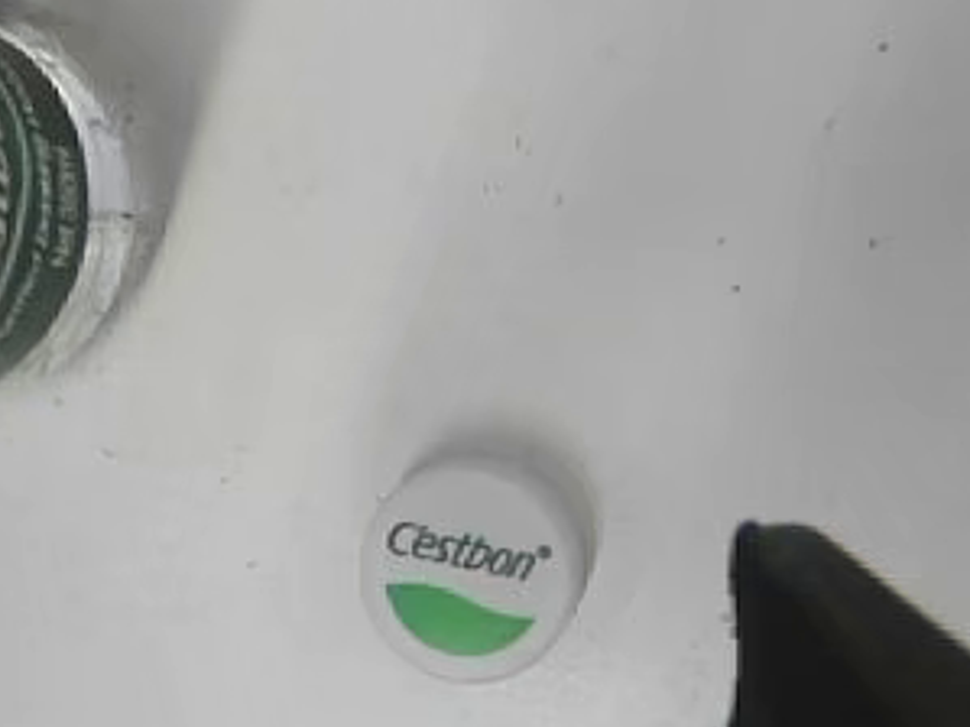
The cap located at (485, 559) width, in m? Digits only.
0.031
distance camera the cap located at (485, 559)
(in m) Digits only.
0.227
